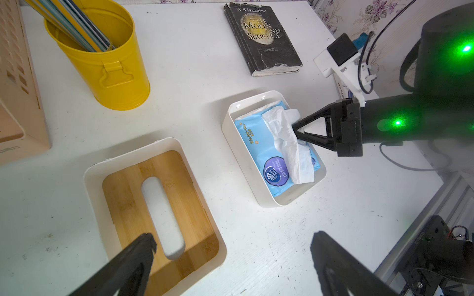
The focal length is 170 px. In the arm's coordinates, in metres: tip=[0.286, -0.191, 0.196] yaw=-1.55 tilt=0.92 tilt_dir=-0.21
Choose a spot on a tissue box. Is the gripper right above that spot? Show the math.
Tissue box: at (244, 106)
Going straight down, the gripper lands at: (201, 230)
Error right in the picture ~ 0.061 m
Error up in the picture ~ 0.196 m
Picture right, in the arm's axes = (cos(yaw), sin(yaw)) = (cos(-1.55), sin(-1.55)) = (0.021, -1.000)
Picture up, in the arm's axes = (-sin(yaw), cos(yaw)) = (1.000, 0.021)
Move = error right * picture right + error up * picture up = 0.061 * (0.021, -1.000) + 0.196 * (1.000, 0.021) = (0.197, -0.057) m
New position = tip + move = (0.286, -0.191) + (0.197, -0.057) = (0.483, -0.248) m
Distance to move = sqrt(0.197**2 + (-0.057)**2) = 0.205 m
Lined up (within 0.02 m)? 0.205 >= 0.02, so no
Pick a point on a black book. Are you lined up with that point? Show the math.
Black book: at (267, 48)
Going straight down, the gripper lands at: (201, 230)
Error right in the picture ~ 0.138 m
Error up in the picture ~ 0.396 m
Picture right, in the arm's axes = (cos(yaw), sin(yaw)) = (cos(-1.55), sin(-1.55)) = (0.021, -1.000)
Picture up, in the arm's axes = (-sin(yaw), cos(yaw)) = (1.000, 0.021)
Move = error right * picture right + error up * picture up = 0.138 * (0.021, -1.000) + 0.396 * (1.000, 0.021) = (0.399, -0.130) m
New position = tip + move = (0.286, -0.191) + (0.399, -0.130) = (0.685, -0.321) m
Distance to move = sqrt(0.399**2 + (-0.130)**2) = 0.420 m
Lined up (within 0.02 m)? 0.420 >= 0.02, so no
